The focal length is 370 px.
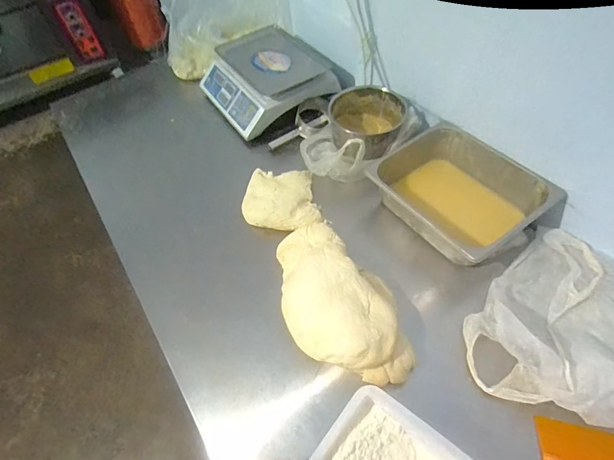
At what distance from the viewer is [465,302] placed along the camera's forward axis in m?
0.814

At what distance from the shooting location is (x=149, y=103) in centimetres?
124.8

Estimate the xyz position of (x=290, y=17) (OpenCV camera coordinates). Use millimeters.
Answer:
(-56, -728, 1282)

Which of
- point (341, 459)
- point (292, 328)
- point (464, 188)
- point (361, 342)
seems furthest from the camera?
point (464, 188)

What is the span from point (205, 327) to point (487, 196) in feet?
2.305

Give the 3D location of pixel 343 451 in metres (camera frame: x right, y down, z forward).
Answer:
(0.054, 0.329, 0.556)

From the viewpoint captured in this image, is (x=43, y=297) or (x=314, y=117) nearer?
(x=314, y=117)

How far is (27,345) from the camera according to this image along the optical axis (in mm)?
1604

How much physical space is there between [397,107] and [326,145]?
227 mm

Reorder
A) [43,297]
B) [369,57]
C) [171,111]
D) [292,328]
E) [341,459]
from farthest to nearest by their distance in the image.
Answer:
[43,297] → [171,111] → [369,57] → [292,328] → [341,459]

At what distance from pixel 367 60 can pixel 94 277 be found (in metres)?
1.558

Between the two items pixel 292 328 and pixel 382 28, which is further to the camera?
pixel 382 28

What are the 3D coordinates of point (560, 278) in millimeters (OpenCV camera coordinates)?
(511, 99, 752)

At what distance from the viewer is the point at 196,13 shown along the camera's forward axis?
128.8 centimetres

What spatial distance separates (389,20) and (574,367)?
0.848 m

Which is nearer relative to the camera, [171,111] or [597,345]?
[597,345]

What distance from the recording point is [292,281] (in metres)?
0.745

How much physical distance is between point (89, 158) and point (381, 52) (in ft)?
2.886

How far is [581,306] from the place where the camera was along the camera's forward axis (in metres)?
0.728

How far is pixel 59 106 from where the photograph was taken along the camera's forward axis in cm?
122.7

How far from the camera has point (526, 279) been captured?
755mm

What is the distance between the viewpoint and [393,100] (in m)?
1.004

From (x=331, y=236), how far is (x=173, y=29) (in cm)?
98.5
